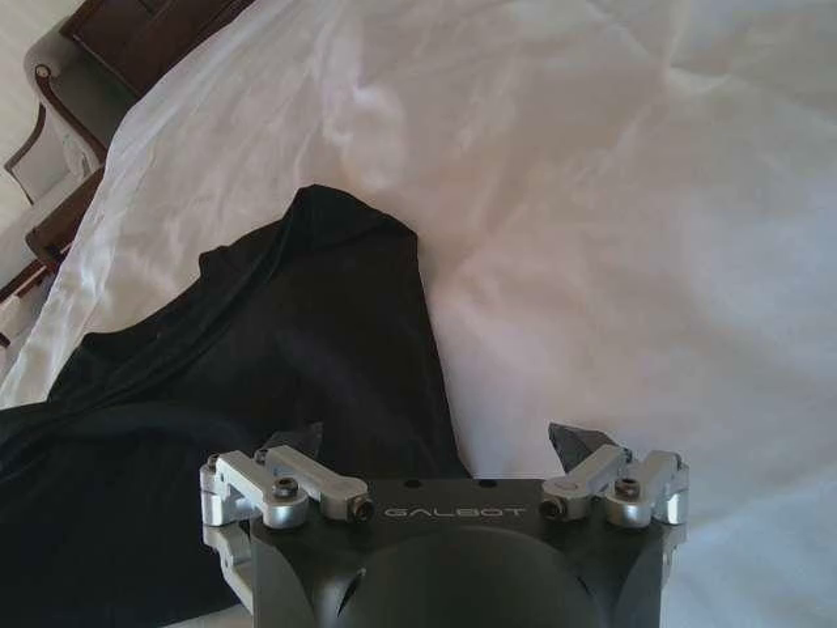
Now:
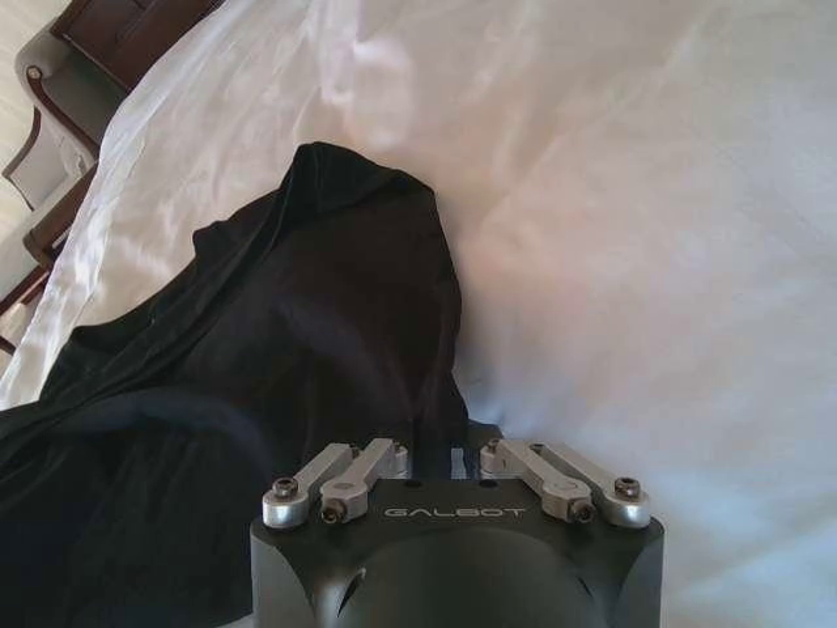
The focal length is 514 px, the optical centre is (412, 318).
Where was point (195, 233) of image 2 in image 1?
[201, 255]
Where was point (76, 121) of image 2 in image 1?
[82, 120]
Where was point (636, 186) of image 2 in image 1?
[577, 258]
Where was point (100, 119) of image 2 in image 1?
[107, 121]
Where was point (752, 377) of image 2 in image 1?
[646, 426]
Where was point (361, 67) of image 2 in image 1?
[359, 111]
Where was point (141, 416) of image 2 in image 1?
[148, 425]
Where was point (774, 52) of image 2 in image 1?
[690, 157]
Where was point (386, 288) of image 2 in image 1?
[370, 325]
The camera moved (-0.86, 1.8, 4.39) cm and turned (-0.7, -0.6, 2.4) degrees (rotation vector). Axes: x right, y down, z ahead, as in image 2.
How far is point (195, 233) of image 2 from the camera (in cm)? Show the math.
Same point in image 1: (201, 255)
Lens distortion: small
Corrected for the turn = (201, 255) rotated by (0.7, 0.6, -2.4) degrees = (204, 258)
Disparity in y = 258 - 233 = 25 px
Pixels from centre = 258 - 318 = -60 px
Depth = (focal length * move down - pixels from centre * move ahead) / disparity = (514 * 1.8 - (-60) * 4.39) / 25 = (925.2 - (-263.4)) / 25 = 1188.6 / 25 = 47.5 cm
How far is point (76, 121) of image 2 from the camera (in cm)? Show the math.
Same point in image 1: (82, 120)
Lens distortion: small
Corrected for the turn = (82, 120) rotated by (0.7, 0.6, -2.4) degrees = (80, 128)
Disparity in y = 128 - 121 = 7 px, too small to triangulate
Depth ~ 247.8 cm
